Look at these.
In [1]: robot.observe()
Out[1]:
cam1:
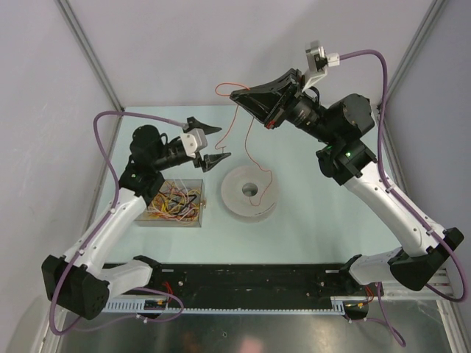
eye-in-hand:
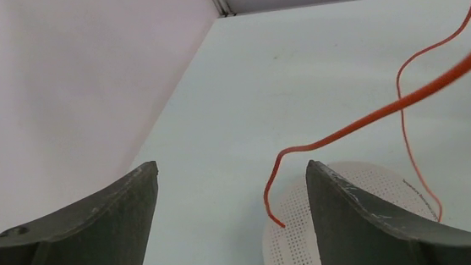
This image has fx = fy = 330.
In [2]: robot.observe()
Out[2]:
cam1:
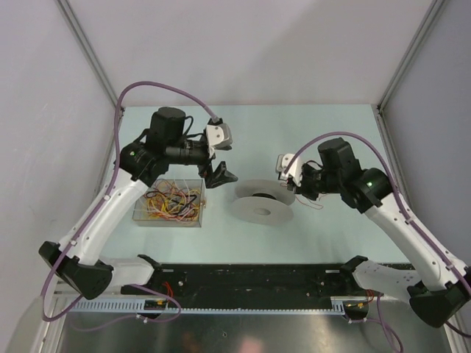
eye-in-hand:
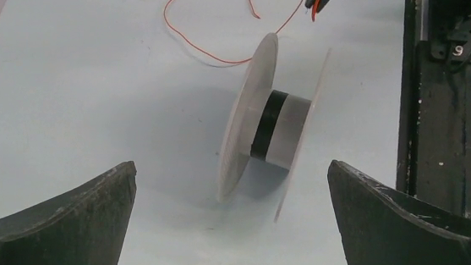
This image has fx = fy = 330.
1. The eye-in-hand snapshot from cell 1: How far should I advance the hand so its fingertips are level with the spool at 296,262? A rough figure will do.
41mm
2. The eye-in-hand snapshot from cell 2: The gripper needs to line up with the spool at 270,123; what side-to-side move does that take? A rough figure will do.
Right 39mm
